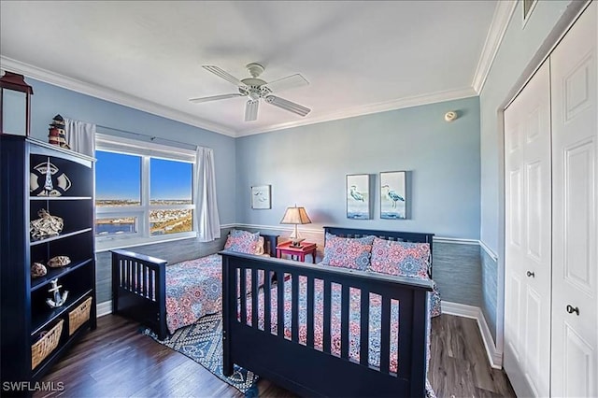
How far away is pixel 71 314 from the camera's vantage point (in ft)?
7.93

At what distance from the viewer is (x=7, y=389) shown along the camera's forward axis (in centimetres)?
176

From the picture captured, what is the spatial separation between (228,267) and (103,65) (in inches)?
90.8

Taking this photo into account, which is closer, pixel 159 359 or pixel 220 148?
pixel 159 359

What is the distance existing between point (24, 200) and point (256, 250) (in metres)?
2.72

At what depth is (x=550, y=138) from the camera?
1368mm

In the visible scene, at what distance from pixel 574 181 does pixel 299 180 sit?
11.2ft

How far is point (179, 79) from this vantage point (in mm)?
2812

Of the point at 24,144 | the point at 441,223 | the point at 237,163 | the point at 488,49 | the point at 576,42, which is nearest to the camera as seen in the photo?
the point at 576,42

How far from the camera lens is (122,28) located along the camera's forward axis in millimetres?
1962

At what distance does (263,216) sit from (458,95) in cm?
337

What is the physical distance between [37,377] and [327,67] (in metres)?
3.46

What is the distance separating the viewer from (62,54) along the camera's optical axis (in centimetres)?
232

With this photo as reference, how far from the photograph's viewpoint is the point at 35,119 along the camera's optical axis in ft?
8.64

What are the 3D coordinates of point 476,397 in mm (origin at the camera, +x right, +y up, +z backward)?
(1240, -1384, -1822)

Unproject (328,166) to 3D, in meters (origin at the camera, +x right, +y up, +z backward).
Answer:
(0.46, 0.50, -4.06)

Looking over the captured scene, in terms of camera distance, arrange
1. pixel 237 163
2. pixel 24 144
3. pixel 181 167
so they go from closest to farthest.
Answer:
pixel 24 144, pixel 181 167, pixel 237 163

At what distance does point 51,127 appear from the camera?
2436mm

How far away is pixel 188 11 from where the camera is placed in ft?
5.83

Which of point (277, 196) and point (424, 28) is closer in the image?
point (424, 28)

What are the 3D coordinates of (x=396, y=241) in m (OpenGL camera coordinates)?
(1.24, -0.54, -3.31)

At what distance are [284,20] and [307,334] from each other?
7.15ft

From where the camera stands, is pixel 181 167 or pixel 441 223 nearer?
pixel 441 223
